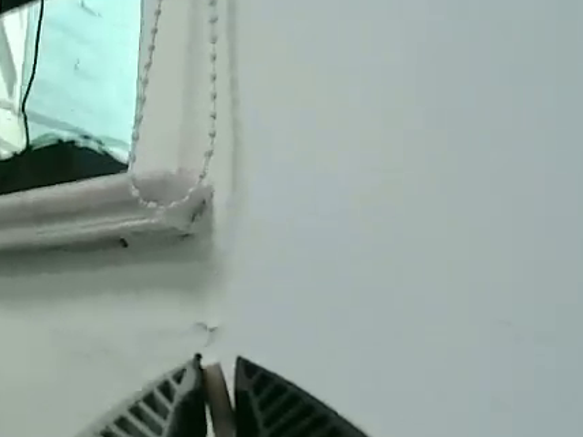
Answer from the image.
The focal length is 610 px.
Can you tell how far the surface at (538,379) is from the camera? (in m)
0.236
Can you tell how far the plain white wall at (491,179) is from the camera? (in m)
0.276
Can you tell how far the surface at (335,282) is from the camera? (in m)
0.292
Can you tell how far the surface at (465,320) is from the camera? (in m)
0.257
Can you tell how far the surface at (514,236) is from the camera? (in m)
0.261
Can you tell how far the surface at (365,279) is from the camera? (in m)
0.285
